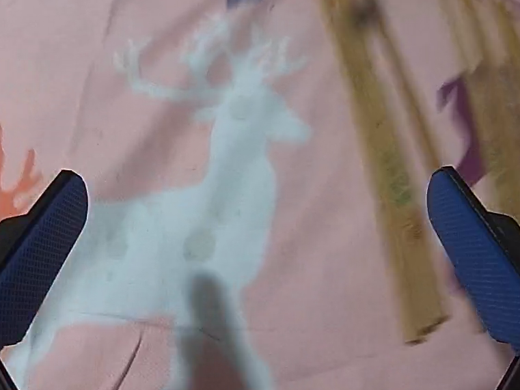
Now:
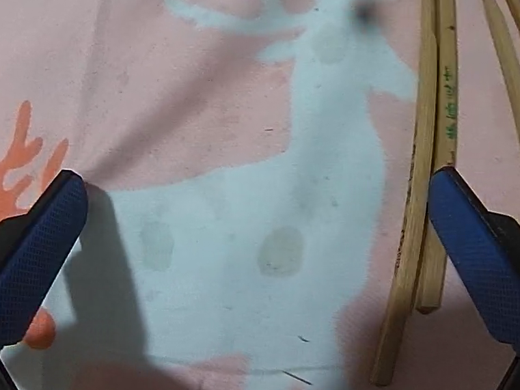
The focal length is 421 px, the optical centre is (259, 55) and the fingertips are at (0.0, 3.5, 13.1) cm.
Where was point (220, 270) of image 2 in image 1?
[157, 257]
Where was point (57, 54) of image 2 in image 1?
[54, 117]
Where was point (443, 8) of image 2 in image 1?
[338, 74]
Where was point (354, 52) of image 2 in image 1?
[259, 112]
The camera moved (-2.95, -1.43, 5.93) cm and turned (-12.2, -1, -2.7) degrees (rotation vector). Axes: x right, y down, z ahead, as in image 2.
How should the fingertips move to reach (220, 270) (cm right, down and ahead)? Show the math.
In image 1: (157, 257)
Lens distortion: noticeable, but triangulation still works here
Corrected for the turn = (157, 257) rotated by (12.2, 1, 2.7) degrees = (165, 151)
Shift in y = 151 - 270 = -119 px
Pixels from centre = 151 - 55 = 96 px
Depth = (focal length · move down - pixels from centre · move ahead) / shift = (421 · (-1.43) - 96 · 5.93) / (-119) = (-602.03 - 569.28) / (-119) = -1171.31 / (-119) = 9.8 cm
Right of the camera ≈ -1.0 cm
Down from the camera ≈ 5.5 cm
From the fingertips = (right, down, depth) - fingertips = (-1.0, 5.5, 9.8) - (0.0, 3.5, 13.1) = (-1.0, 2.0, -3.3) cm
If I closed now, would that point be between the fingertips? maybe
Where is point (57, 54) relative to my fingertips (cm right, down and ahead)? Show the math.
In image 1: (54, 117)
Lens distortion: too large to triangulate
Depth by eye ≈ 13.6 cm
Right of the camera ≈ -7.1 cm
Down from the camera ≈ 0.0 cm
From the fingertips = (right, down, depth) - fingertips = (-7.1, 0.0, 13.6) - (0.0, 3.5, 13.1) = (-7.1, -3.5, 0.5) cm
If I closed now, would that point be between the fingertips? no
